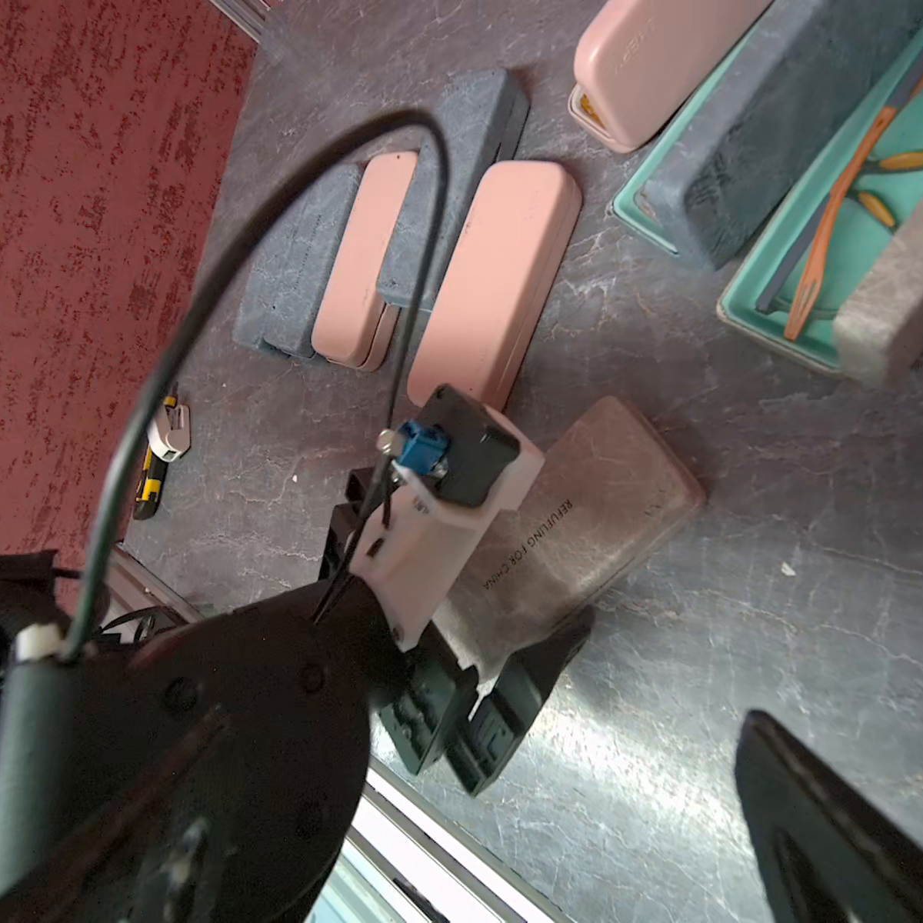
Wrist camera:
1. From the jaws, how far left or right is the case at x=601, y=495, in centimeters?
5.8cm right
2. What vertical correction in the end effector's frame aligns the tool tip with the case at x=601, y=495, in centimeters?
4.7cm down
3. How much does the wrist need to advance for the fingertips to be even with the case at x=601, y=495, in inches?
6.5in
